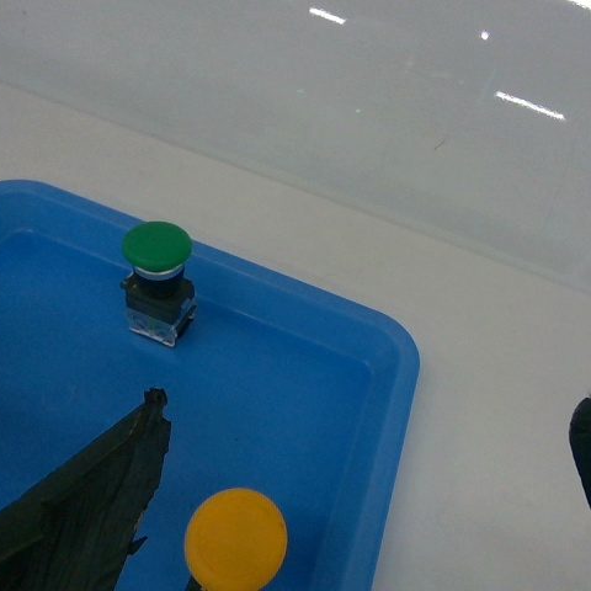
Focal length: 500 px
Compared with the fingertips, the yellow button located at (235,538) sits off to the side by 0.04 meters to the left.
Measured from the fingertips, the green button located at (156,245) is 0.21 meters away.
To point right at the yellow button located at (235,538), the image-frame shift for the gripper is down.
The estimated depth of the yellow button located at (235,538) from the camera is 0.18 meters.
